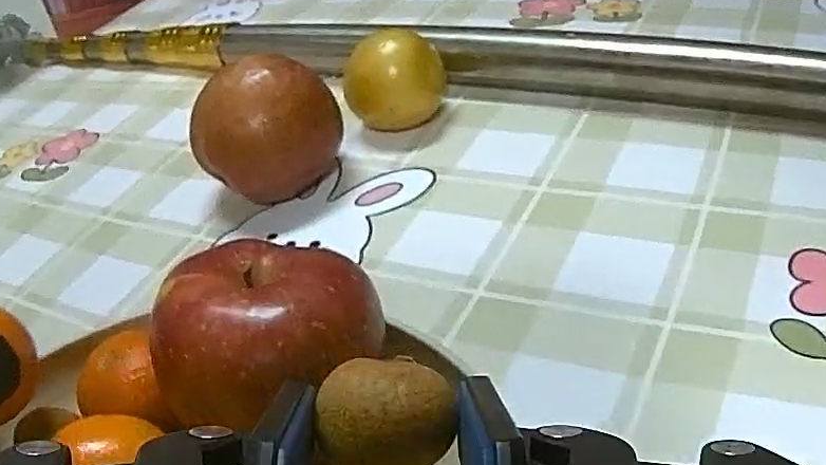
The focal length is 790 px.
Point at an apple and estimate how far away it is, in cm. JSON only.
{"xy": [249, 319], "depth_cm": 18.4}
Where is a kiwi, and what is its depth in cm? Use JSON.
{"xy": [383, 414], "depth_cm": 13.0}
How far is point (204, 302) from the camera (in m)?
0.190
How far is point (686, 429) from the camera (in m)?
0.200
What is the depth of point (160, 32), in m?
0.502
